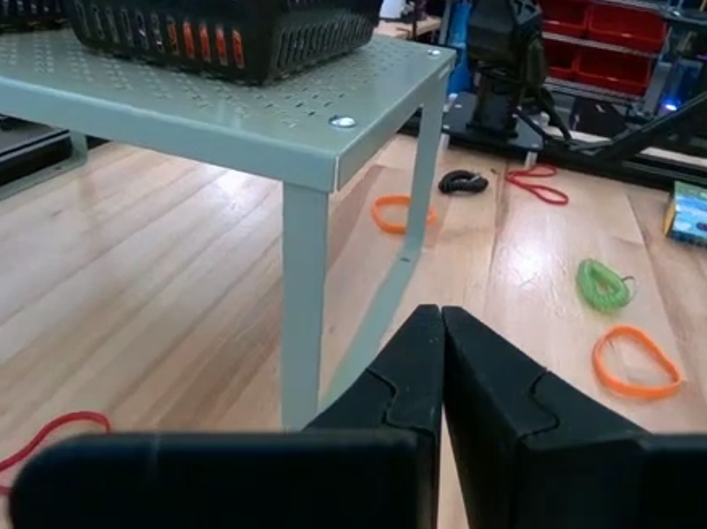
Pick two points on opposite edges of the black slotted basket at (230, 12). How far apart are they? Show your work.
Physical size ≈ 15.3 cm
Opposite edges: (70, 15), (377, 15)
Size in the image = 377 - 70 = 307 px
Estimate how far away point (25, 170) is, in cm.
43.8
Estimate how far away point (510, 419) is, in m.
0.062
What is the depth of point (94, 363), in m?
0.274
